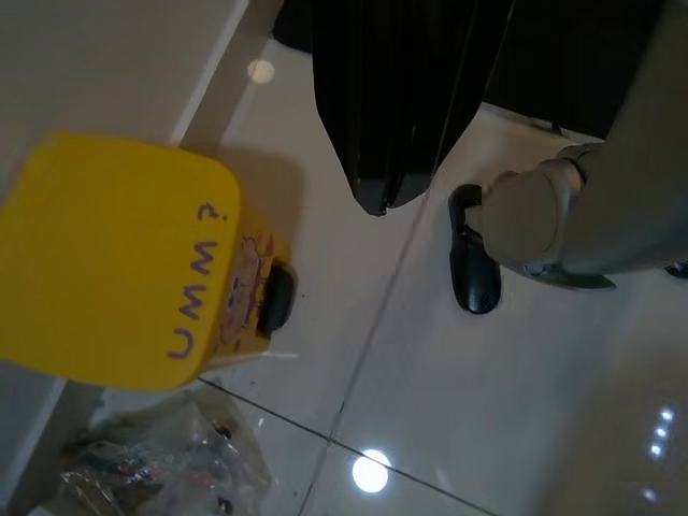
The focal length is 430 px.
**How far is the surface at (209, 190) from me, looking through this camera?**
Roughly 37.5 centimetres.

**How far is the surface at (238, 247) from me, looking through this camera?**
Roughly 39.3 centimetres.

**How far is the surface at (204, 404) from me, looking through this camera?**
Roughly 60.5 centimetres.

**How far is the surface at (319, 482) from me, looking through this camera?**
Roughly 59.1 centimetres.

**How far is the surface at (103, 363) from me, looking through this camera?**
Roughly 35.7 centimetres.

**How far is the surface at (309, 402) from me, looking through this camera?**
Roughly 60.9 centimetres.

